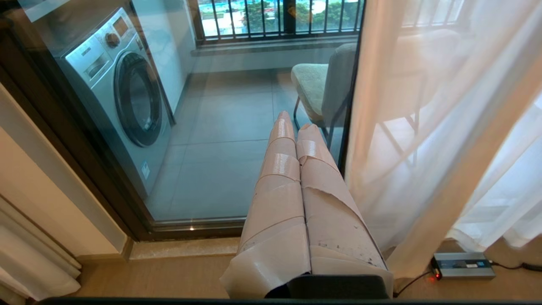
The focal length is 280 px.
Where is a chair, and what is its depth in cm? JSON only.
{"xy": [317, 89], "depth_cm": 79.9}
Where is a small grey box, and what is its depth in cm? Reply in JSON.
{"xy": [463, 265], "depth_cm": 116.4}
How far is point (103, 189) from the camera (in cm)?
104.7
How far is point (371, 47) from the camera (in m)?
0.511
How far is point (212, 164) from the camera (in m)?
1.030
